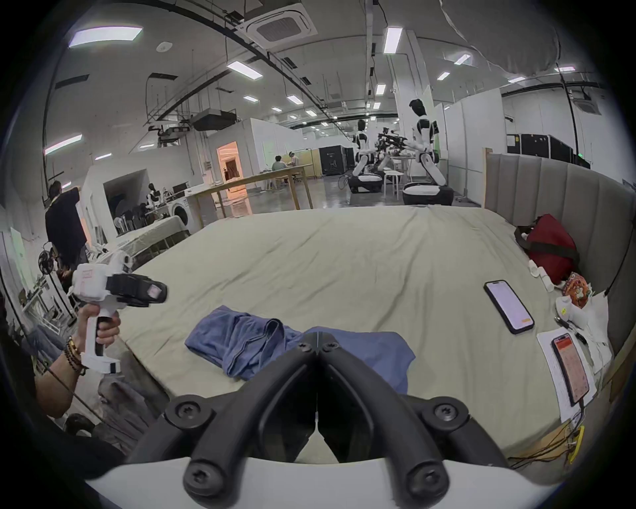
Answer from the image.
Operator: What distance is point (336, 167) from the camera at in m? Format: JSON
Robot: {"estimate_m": 7.68}
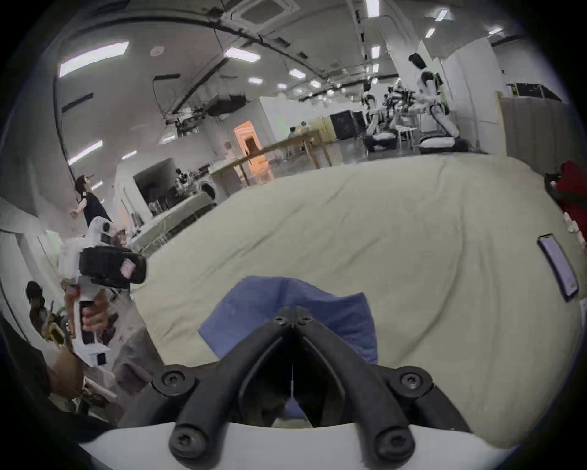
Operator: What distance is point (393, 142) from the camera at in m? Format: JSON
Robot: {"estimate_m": 2.79}
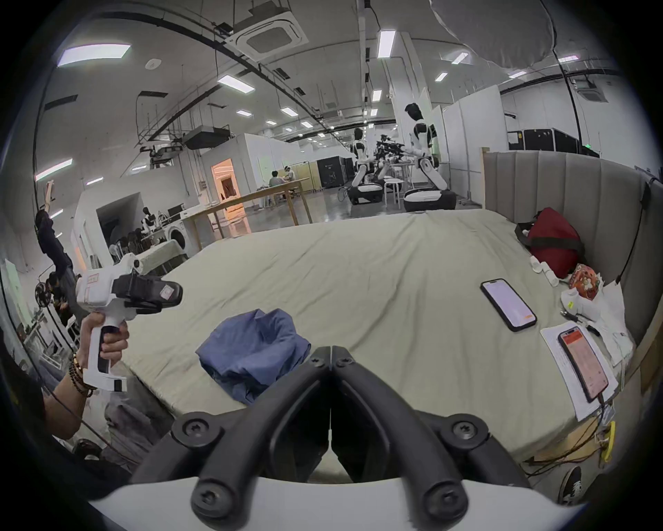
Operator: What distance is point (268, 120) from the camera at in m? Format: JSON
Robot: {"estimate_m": 6.96}
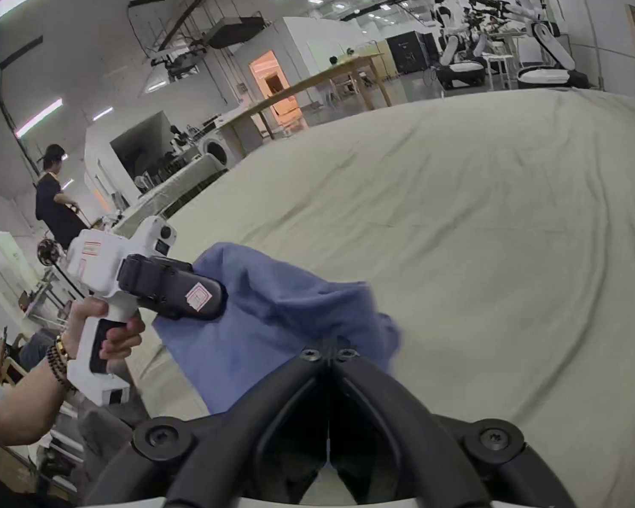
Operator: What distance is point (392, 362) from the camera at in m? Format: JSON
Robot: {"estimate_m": 0.17}
